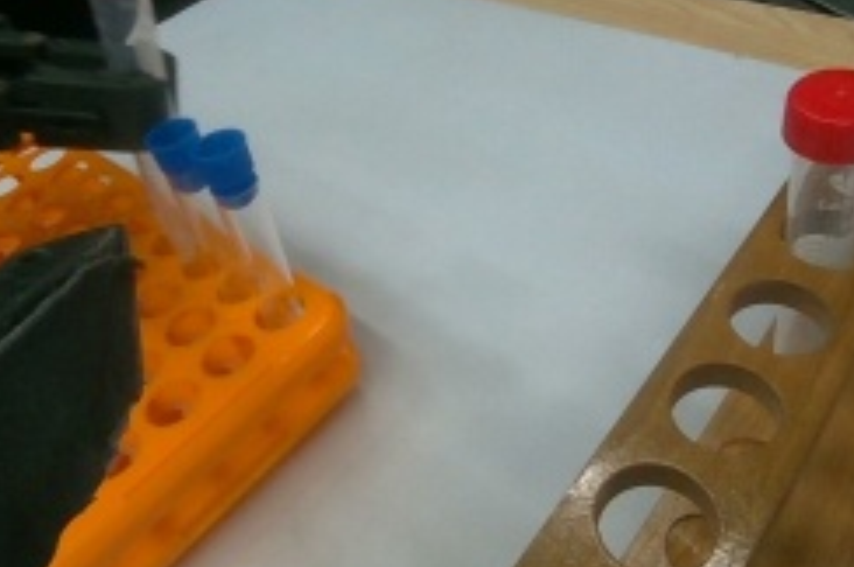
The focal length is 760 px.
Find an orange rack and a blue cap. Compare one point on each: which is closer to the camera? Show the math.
Orange rack: pixel (246, 379), depth ≈ 23.6 cm
Blue cap: pixel (222, 155), depth ≈ 21.2 cm
Compare the depths: 21.2 < 23.6
Closer to the camera: blue cap
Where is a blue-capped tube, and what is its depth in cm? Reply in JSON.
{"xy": [257, 271], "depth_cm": 24.4}
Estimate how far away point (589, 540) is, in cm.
14.3
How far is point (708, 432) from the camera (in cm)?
23.2
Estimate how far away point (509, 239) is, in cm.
33.5
